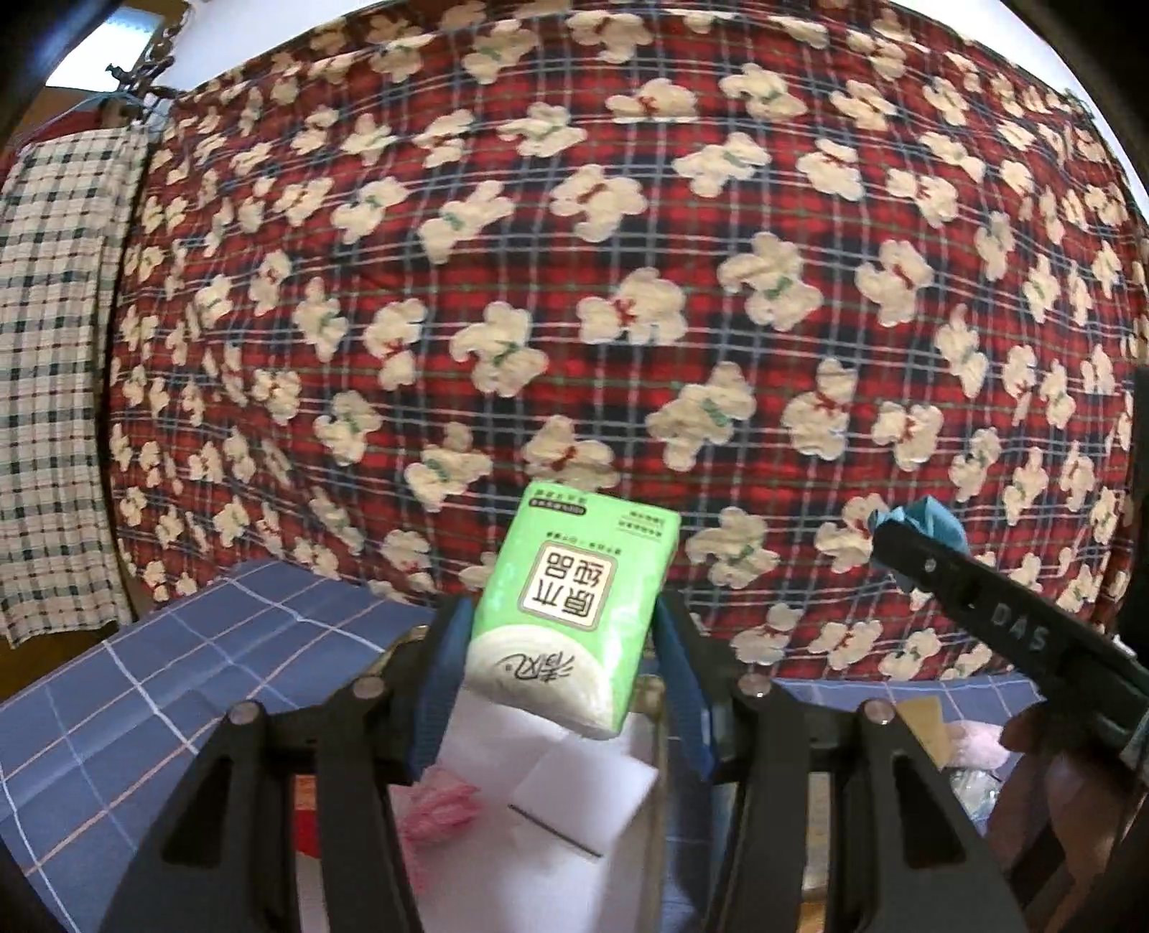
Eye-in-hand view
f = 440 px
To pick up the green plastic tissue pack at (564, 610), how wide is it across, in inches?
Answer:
1.8
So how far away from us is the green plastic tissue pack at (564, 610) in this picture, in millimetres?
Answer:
112
